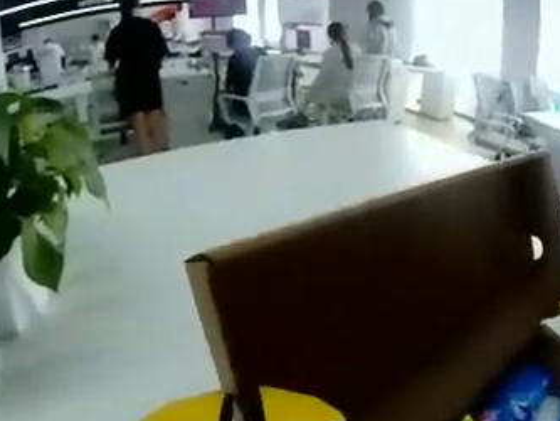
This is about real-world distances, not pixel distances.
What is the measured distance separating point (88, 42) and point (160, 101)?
4.071m

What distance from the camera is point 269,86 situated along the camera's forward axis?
8.899 feet

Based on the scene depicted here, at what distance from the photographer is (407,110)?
15.577 feet

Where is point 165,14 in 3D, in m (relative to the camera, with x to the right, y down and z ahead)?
(-1.935, -3.538, 5.426)

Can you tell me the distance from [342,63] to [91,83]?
216.9cm

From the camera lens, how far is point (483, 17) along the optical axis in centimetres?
396.1

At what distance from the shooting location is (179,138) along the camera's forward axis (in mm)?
2925

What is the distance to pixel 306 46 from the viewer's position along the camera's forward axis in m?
3.696

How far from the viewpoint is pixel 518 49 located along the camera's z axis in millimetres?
3700

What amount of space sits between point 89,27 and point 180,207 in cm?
633.2

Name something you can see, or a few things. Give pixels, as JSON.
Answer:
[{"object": "brown cardboard shoe box", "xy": [399, 287]}]

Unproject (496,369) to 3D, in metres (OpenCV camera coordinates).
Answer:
(0.182, 0.124, 0.230)

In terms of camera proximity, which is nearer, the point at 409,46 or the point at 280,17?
the point at 280,17

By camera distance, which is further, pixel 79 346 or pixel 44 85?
pixel 44 85

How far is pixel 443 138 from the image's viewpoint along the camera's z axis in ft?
12.345

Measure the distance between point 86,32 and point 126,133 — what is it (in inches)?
157.23

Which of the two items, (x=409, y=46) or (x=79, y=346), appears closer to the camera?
(x=79, y=346)

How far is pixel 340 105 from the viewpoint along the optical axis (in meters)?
3.129
